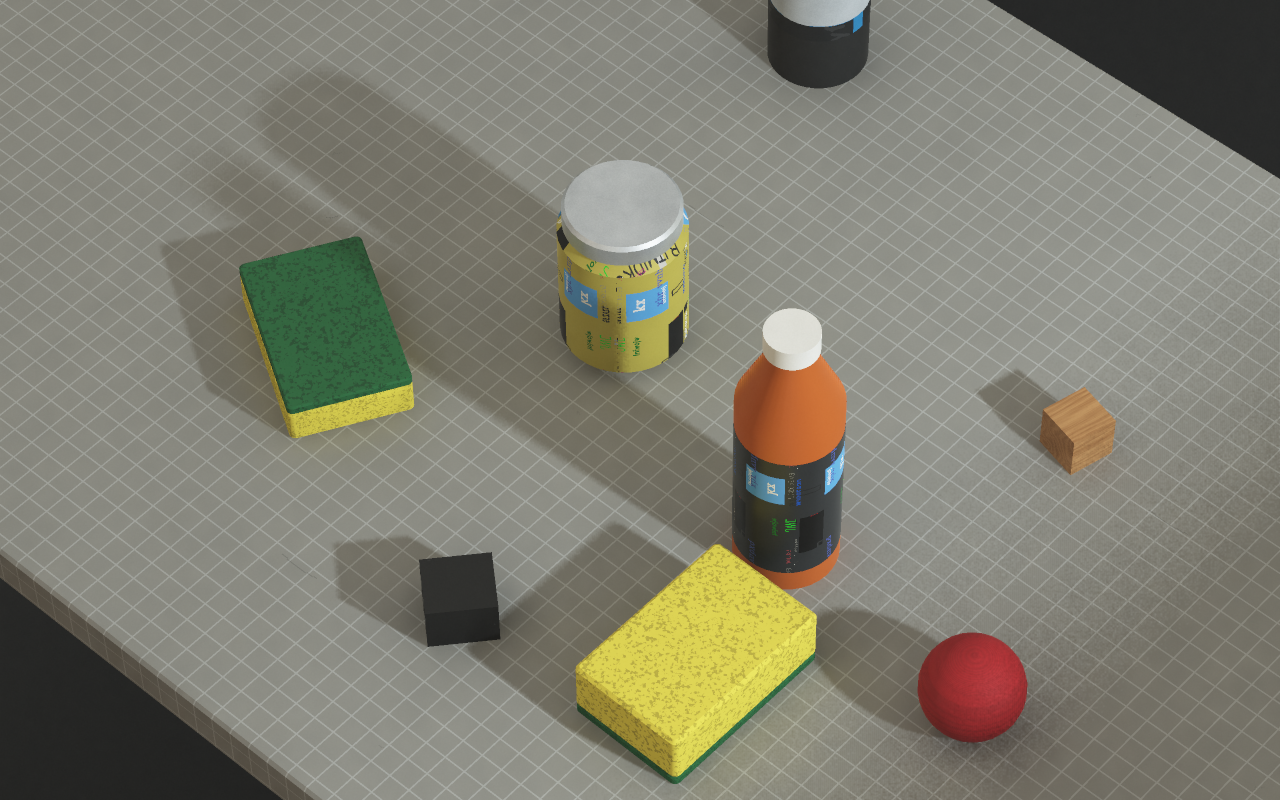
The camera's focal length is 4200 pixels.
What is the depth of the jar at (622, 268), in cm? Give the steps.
Actual size: about 12.1 cm
Edges: (622, 160), (622, 372)
Size in pixels = 372 - 160 = 212 px
Depth = focal length * actual size / size in pixels = 4200 * 12.1 / 212 = 239.7 cm
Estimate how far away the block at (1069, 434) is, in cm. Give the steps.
Actual size: about 4.0 cm
Edges: (1046, 448), (1108, 413)
Size in pixels = sqrt((1108 - 1046)^2 + (448 - 413)^2) = 71 px
Depth = focal length * actual size / size in pixels = 4200 * 4.0 / 71 = 236.6 cm
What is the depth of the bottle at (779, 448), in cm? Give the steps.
Actual size: about 5.7 cm
Edges: (733, 446), (844, 451)
Size in pixels = sqrt((844 - 733)^2 + (451 - 446)^2) = 111 px
Depth = focal length * actual size / size in pixels = 4200 * 5.7 / 111 = 215.7 cm
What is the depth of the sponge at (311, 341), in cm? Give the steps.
Actual size: about 7.4 cm
Edges: (263, 358), (389, 315)
Size in pixels = sqrt((389 - 263)^2 + (358 - 315)^2) = 133 px
Depth = focal length * actual size / size in pixels = 4200 * 7.4 / 133 = 233.7 cm
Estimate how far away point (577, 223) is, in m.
2.267
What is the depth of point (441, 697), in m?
2.204
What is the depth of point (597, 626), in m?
2.232
